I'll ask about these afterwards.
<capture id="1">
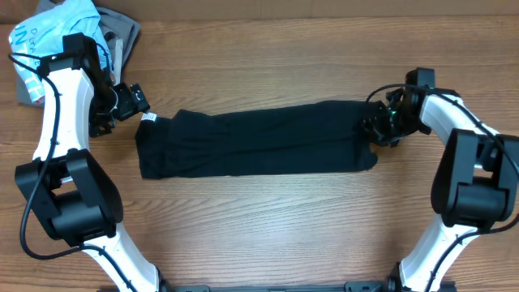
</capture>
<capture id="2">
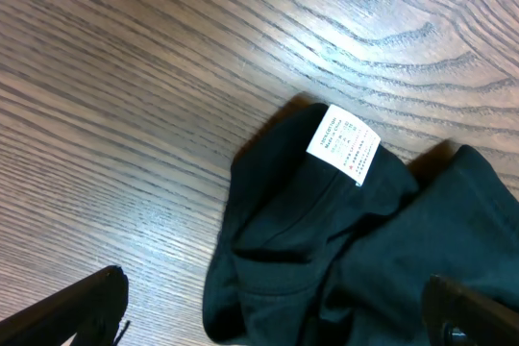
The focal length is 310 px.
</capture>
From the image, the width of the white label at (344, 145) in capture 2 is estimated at 4 centimetres.
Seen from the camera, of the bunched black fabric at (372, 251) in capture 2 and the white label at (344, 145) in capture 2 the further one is the bunched black fabric.
